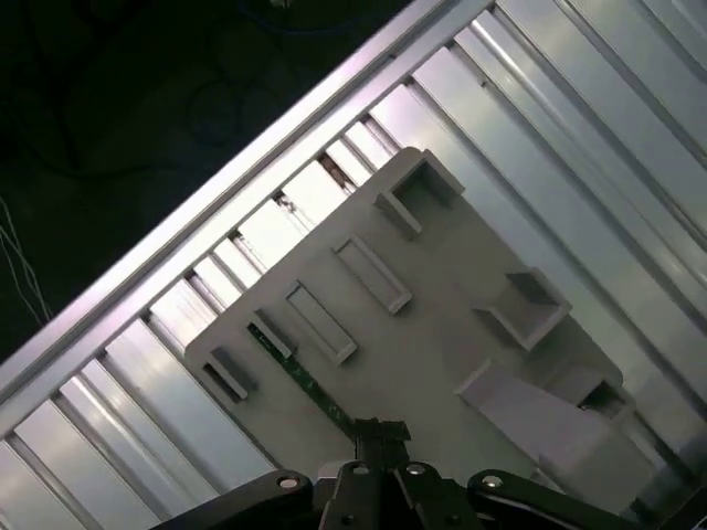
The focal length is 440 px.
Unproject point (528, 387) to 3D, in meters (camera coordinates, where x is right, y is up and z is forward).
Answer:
(0.089, -0.058, 0.218)

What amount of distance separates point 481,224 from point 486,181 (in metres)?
0.032

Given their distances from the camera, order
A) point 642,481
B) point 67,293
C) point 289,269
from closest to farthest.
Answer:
point 642,481
point 289,269
point 67,293

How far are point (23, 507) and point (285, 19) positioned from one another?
3.886 feet

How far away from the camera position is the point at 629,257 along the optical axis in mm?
300

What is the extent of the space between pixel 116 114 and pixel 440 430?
118.9 cm

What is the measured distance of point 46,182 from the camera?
112.2 cm

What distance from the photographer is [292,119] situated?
296mm

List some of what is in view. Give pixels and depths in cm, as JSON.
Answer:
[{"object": "tray", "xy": [442, 353], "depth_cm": 28.8}]

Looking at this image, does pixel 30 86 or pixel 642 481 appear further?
pixel 30 86

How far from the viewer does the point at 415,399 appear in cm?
28.8

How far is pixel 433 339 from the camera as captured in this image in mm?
288

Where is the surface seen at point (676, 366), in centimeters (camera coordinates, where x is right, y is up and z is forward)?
(22.5, -6.5, 29.9)

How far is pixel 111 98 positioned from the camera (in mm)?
1126

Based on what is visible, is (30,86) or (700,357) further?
(30,86)

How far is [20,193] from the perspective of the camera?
3.677ft

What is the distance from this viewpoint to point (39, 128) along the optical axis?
112.2 centimetres

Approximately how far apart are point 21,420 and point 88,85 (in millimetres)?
1119
